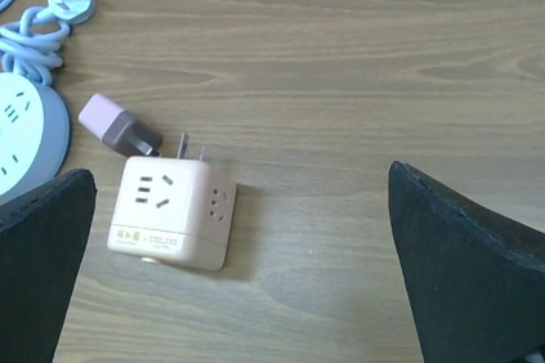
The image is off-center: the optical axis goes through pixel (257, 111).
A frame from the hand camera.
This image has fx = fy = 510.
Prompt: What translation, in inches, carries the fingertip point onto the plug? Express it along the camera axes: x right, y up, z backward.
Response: [-3.5, 0.4, -7.4]

